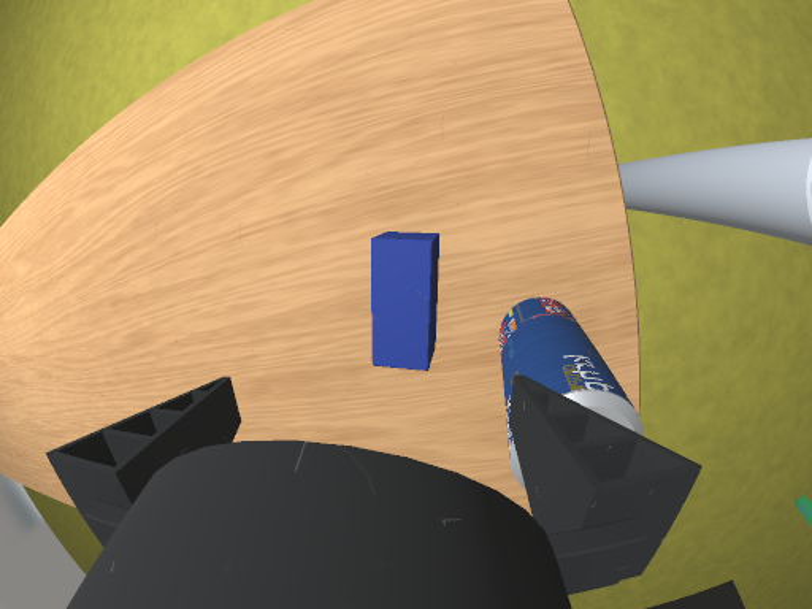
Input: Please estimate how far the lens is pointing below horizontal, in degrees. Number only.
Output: 71
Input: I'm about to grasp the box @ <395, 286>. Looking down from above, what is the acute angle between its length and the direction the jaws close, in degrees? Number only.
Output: 88
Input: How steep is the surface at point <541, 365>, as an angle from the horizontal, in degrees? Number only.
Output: 90
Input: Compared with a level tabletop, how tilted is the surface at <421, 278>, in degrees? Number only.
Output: 1
